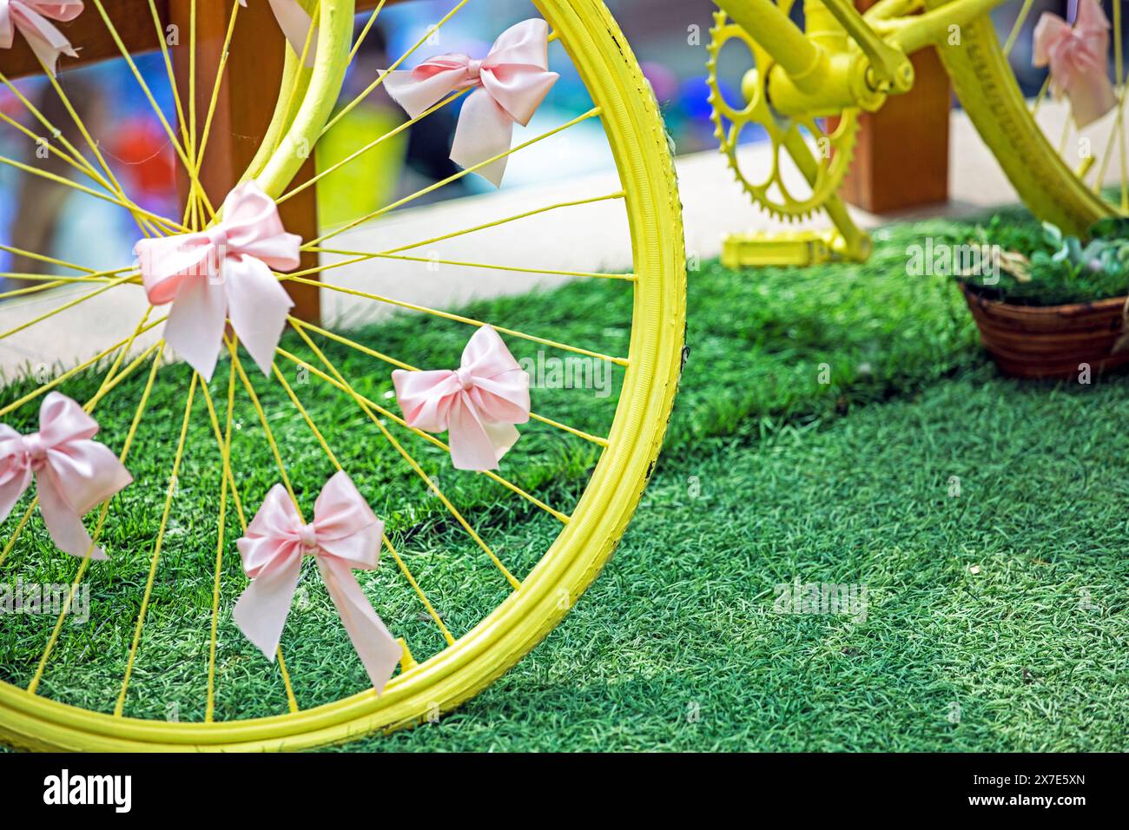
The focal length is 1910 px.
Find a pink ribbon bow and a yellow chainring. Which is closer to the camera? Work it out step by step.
Pink ribbon bow: pixel (337, 564), depth ≈ 112.0 cm
Yellow chainring: pixel (775, 128), depth ≈ 169.8 cm
Depths: 112.0 < 169.8
Answer: pink ribbon bow
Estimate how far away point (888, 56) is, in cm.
158.6
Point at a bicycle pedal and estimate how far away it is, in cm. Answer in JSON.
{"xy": [778, 248], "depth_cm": 172.8}
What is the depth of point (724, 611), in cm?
128.9
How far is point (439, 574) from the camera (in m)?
1.334
